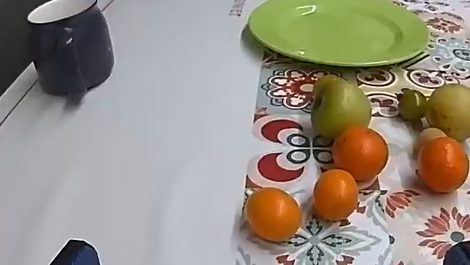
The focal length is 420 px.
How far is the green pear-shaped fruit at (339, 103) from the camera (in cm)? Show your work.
Physical size: about 4.5 cm
Opposite edges: (310, 116), (364, 93)
Size in pixels = sqrt((364 - 310)^2 + (116 - 93)^2) = 59 px
Depth = focal length * physical size / size in pixels = 420 * 4.5 / 59 = 32.0 cm
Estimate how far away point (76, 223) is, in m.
0.266
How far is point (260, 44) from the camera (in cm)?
48.1
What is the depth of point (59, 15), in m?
0.391
